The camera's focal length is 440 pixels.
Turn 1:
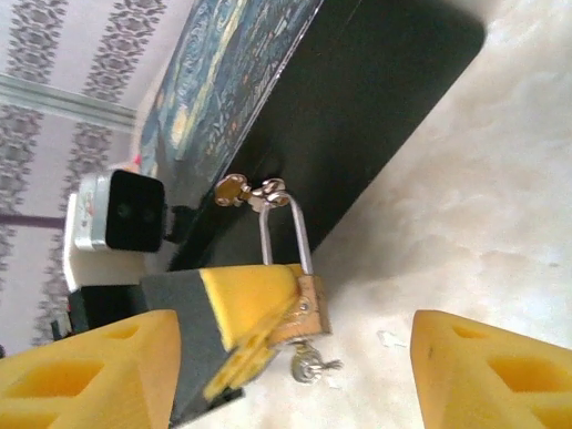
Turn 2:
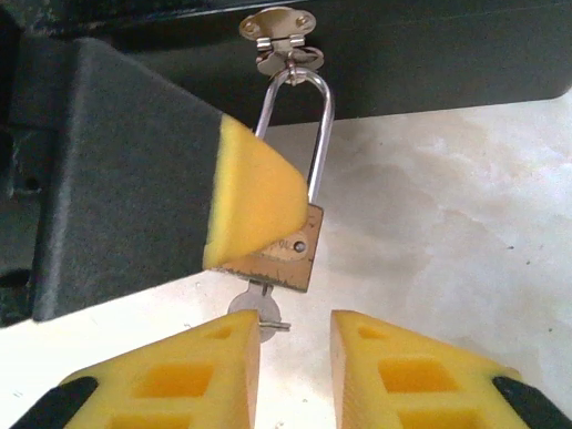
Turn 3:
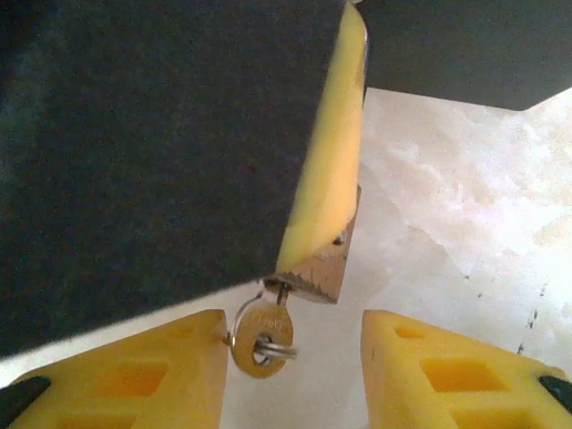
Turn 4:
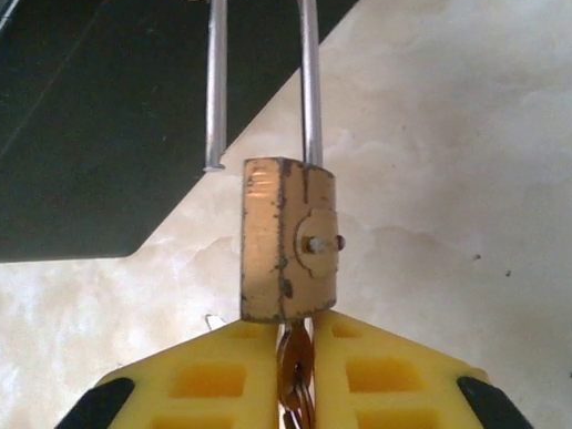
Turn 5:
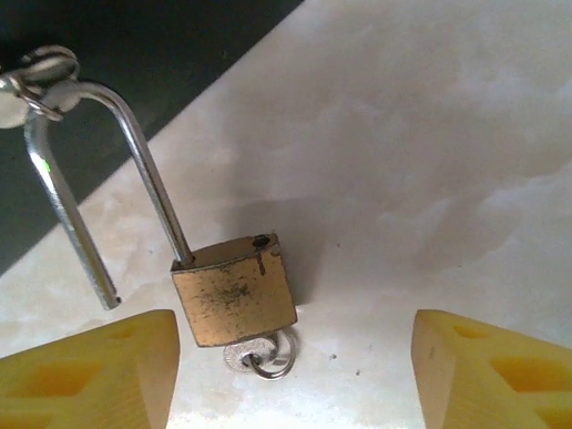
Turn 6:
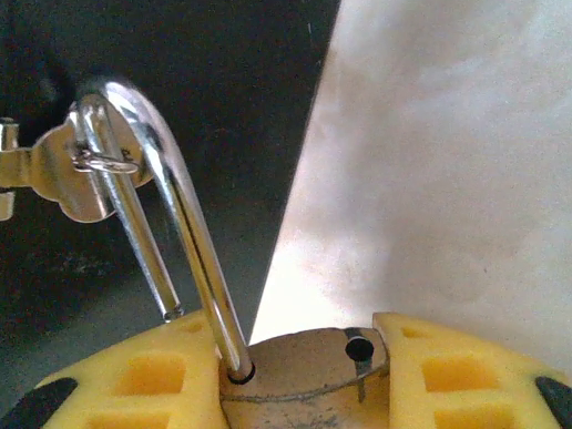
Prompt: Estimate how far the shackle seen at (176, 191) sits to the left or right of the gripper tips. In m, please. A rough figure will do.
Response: 0.02 m left, more or less.

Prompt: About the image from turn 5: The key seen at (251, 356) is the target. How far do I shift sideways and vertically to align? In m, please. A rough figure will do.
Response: About 0.01 m left and 0.04 m down.

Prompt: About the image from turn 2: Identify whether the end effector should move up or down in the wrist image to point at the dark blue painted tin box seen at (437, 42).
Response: Up from the camera's view.

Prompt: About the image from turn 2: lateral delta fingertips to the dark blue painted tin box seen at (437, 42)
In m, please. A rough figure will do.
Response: 0.05 m right, approximately.

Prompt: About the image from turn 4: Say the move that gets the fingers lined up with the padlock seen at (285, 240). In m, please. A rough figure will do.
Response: Approximately 0.00 m left and 0.03 m up.

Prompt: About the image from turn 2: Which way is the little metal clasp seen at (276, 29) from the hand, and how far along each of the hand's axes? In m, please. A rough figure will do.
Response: Go 0.01 m left, 0.05 m up and 0.07 m forward.

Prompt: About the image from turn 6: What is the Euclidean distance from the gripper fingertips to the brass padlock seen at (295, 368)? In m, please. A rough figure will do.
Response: About 0.02 m.

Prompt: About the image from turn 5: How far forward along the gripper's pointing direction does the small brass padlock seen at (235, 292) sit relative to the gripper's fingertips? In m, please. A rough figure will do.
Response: About 0.02 m along the axis.

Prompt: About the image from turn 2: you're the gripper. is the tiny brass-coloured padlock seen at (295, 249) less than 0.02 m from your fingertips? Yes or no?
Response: No.

